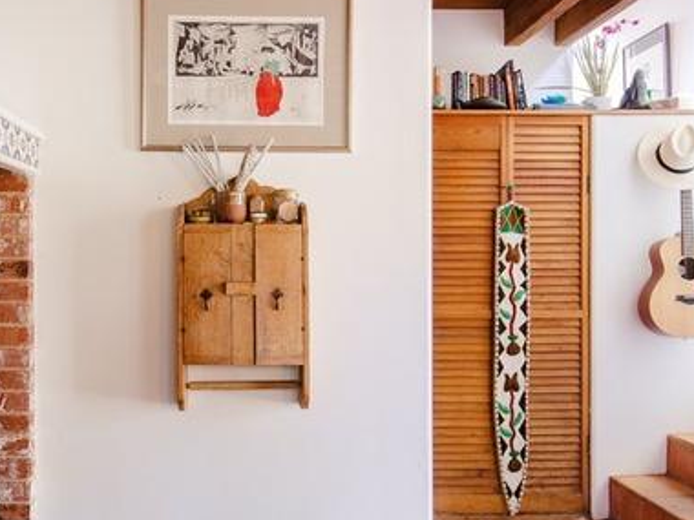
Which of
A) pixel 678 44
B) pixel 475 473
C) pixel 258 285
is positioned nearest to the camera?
pixel 258 285

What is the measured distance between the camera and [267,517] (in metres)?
2.22

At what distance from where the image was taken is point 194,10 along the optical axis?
7.21 ft

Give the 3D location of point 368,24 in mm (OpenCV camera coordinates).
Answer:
(56, -737, 2286)

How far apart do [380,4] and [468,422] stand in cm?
194

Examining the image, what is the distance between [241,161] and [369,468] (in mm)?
1035

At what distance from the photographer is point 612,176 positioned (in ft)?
11.6

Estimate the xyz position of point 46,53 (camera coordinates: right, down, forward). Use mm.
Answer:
(-936, -643, 2140)

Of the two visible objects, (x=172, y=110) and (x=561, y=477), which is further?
(x=561, y=477)

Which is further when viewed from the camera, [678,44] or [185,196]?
[678,44]

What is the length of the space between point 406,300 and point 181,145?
85 cm

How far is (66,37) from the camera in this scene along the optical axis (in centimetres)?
215

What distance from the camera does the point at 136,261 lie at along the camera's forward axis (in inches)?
85.5

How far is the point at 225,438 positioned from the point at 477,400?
153 cm

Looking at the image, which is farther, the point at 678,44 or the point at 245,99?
the point at 678,44

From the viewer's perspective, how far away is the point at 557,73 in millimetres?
3994

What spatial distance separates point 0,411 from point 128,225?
2.26 feet

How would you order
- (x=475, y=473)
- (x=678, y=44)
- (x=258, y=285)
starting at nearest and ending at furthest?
(x=258, y=285) → (x=475, y=473) → (x=678, y=44)

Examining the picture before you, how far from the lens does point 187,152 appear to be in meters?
2.18

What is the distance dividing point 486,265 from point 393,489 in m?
1.43

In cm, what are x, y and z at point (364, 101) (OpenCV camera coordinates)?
(4, -50, 228)

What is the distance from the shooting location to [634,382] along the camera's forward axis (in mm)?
3535

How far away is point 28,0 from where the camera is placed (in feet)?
7.00
